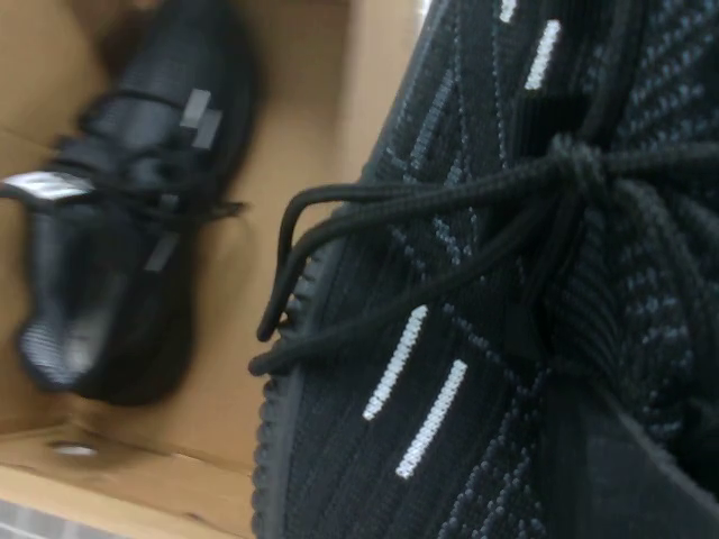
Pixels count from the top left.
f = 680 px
- Which is further off, pixel <393, 53> or pixel <216, 318>?
(A) pixel <216, 318>
(B) pixel <393, 53>
- A
- Estimate the camera's range to pixel <261, 135>.
(A) 885mm
(B) 222mm
(C) 443mm
- C
- In this picture, how far from the camera is pixel <225, 122>?
(A) 240mm
(B) 686mm
(C) 142mm
(D) 406mm
- D
- By how much does the camera's distance to pixel <135, 455> exceed its distance to pixel <153, 496>?
(A) 68mm
(B) 19mm
(C) 35mm
(D) 130mm
- A
- How far do you reckon pixel <225, 122> is from pixel <216, 318>?
(A) 125mm
(B) 27mm
(C) 58mm
(D) 13mm
- A
- Find out if pixel <336, 58> is farther than 1000mm from the camera
(A) Yes
(B) No
- B
